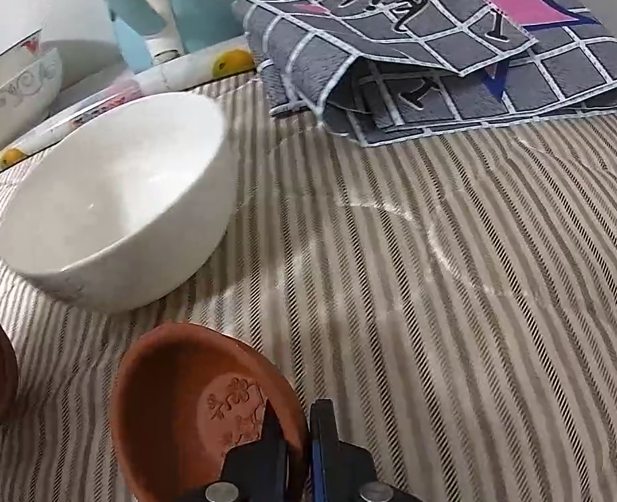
farther one between the spot at pixel (179, 111) and the saucer at (197, 420) = The spot at pixel (179, 111).
farther one between the spot at pixel (328, 122) and the spot at pixel (202, 438) = The spot at pixel (328, 122).
farther one between the spot at pixel (121, 436) and the spot at pixel (243, 316) = The spot at pixel (243, 316).
farther one between the spot at pixel (594, 275) and the spot at pixel (520, 168) = The spot at pixel (520, 168).
